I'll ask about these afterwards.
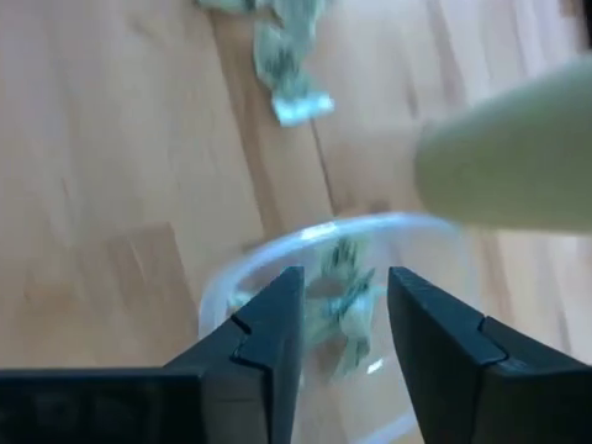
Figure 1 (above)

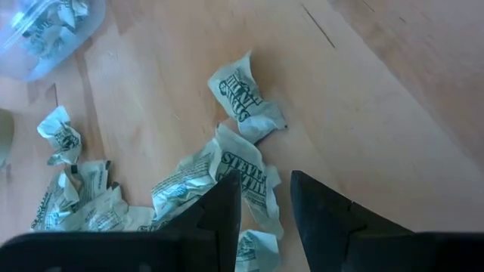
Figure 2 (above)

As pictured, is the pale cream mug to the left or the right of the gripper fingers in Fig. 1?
right

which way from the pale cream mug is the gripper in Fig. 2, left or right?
right

